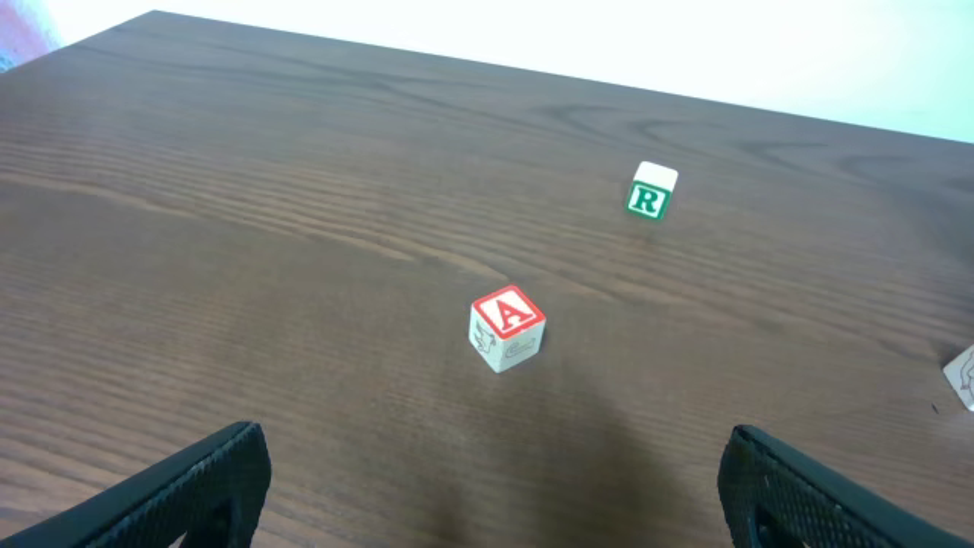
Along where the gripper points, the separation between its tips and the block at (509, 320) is 6.0 in.
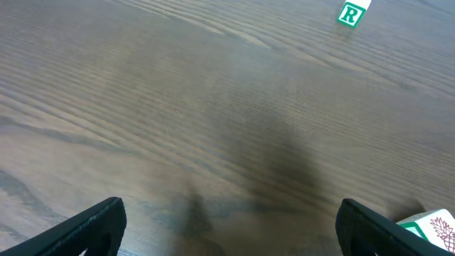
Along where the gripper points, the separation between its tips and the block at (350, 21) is 11.4 in.
